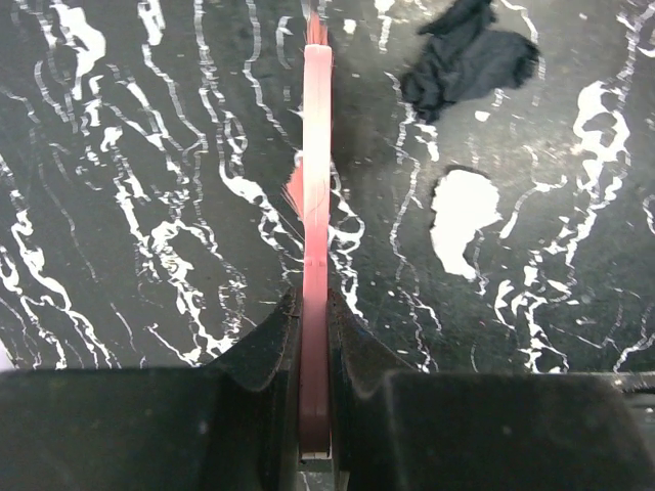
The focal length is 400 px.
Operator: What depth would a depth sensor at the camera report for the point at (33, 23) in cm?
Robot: 25.9 cm
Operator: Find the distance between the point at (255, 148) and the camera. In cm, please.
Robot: 26.6 cm
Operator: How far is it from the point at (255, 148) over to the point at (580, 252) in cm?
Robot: 22.0 cm
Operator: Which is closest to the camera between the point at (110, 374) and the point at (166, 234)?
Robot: The point at (110, 374)
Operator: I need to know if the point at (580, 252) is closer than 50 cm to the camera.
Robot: Yes
